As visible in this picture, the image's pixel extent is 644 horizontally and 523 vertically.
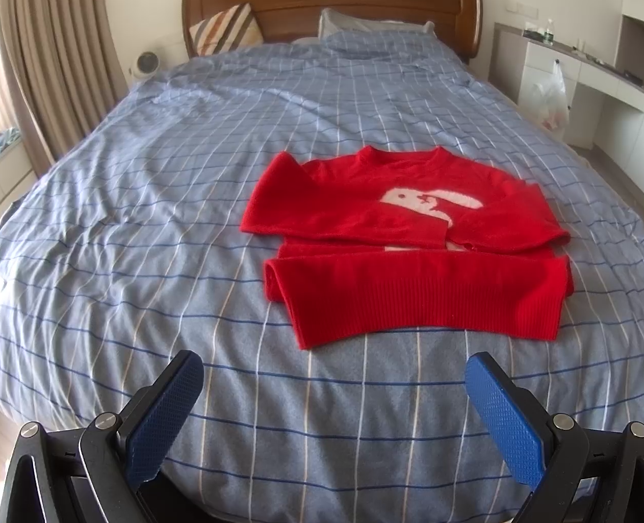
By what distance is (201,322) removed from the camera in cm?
30.9

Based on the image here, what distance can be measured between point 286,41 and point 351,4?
1.456 ft

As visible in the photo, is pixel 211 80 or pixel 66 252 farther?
pixel 211 80

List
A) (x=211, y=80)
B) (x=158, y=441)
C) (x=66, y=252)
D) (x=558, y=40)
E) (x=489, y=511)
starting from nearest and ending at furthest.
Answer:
(x=158, y=441) → (x=489, y=511) → (x=66, y=252) → (x=211, y=80) → (x=558, y=40)

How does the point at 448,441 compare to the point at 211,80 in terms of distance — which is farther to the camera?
the point at 211,80

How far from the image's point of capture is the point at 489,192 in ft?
1.448

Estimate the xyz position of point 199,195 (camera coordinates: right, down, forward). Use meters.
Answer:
(-0.197, -0.106, 0.473)

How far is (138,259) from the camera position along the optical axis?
381mm

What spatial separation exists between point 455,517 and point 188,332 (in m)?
0.333

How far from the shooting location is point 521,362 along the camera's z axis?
25.4 cm

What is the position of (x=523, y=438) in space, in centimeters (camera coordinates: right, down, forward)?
(5.4, 4.8, 6.2)

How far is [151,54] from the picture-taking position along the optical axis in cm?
157.8

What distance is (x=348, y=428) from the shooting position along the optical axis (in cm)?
24.8

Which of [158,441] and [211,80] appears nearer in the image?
[158,441]

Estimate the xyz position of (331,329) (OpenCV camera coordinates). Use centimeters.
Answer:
(0.8, 6.2, 28.5)

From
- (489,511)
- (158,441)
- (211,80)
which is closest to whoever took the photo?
(158,441)

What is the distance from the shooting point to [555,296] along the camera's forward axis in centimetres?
26.2

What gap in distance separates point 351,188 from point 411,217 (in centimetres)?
11.2

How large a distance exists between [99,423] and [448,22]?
2117 mm

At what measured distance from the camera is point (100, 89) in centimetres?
163.5

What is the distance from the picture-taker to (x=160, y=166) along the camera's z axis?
552mm

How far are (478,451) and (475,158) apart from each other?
0.496 metres

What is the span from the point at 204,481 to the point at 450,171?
0.548m
